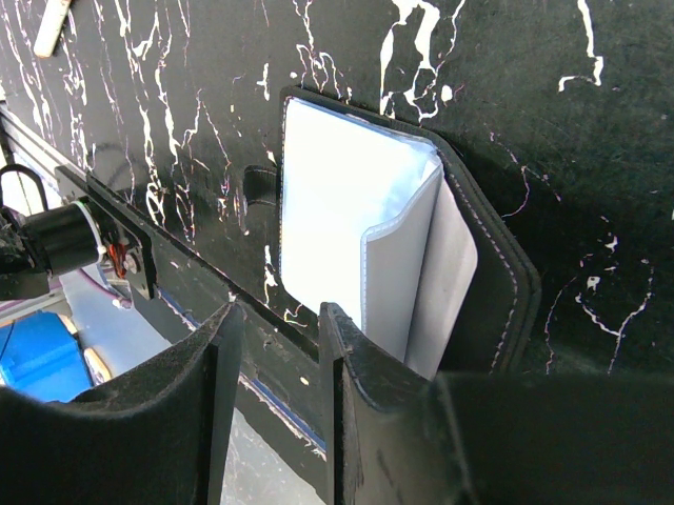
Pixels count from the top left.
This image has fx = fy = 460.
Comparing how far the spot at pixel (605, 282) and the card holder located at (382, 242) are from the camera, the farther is the card holder located at (382, 242).
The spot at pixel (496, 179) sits 5.9 inches from the camera.
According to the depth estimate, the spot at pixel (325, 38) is 6.9 inches from the camera.
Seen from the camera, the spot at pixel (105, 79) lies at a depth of 12.6 inches.
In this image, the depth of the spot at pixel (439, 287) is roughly 6.9 inches.
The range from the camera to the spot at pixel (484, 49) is 5.4 inches.
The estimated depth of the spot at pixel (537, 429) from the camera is 1.3 inches.
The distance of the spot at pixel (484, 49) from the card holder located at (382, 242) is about 2.6 inches.
